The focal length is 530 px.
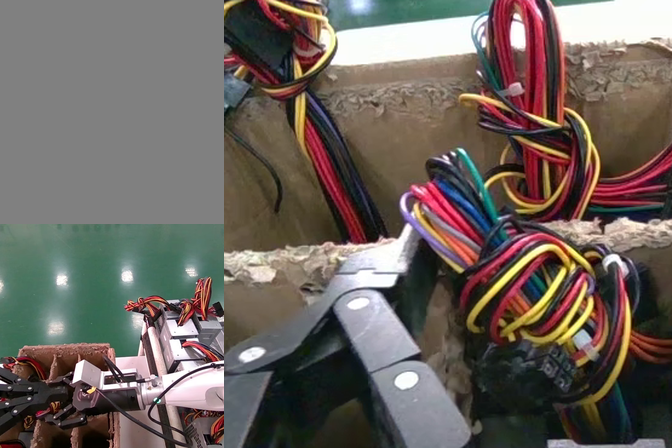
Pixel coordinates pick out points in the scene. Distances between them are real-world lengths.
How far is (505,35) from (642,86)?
0.201 ft

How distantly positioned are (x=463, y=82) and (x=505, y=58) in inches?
1.04

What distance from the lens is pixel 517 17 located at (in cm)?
19.2

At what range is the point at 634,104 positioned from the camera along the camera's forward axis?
0.210 meters

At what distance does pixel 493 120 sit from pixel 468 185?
61mm

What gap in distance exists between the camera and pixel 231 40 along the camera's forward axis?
19.3cm

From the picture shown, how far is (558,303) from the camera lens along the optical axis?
138mm

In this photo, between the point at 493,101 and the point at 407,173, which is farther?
the point at 407,173

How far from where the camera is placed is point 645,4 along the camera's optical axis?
2.405 meters

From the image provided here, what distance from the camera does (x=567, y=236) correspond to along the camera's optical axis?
0.529 ft

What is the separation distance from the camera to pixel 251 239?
0.224m

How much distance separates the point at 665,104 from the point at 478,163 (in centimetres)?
8.4

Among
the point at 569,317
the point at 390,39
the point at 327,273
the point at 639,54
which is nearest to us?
the point at 569,317

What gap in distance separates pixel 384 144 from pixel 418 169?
18 millimetres

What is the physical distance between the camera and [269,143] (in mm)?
231

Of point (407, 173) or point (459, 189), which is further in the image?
point (407, 173)

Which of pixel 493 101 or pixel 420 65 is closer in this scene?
pixel 493 101

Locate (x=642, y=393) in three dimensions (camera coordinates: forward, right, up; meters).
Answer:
(0.186, 0.071, -0.062)

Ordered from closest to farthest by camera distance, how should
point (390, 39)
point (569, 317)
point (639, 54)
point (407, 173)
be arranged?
point (569, 317) → point (639, 54) → point (407, 173) → point (390, 39)

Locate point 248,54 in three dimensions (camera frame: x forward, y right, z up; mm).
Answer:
(201, -70, 61)

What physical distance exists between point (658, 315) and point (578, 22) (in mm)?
762

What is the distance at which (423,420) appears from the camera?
79 millimetres

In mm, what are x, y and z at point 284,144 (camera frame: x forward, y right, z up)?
(232, -67, 33)
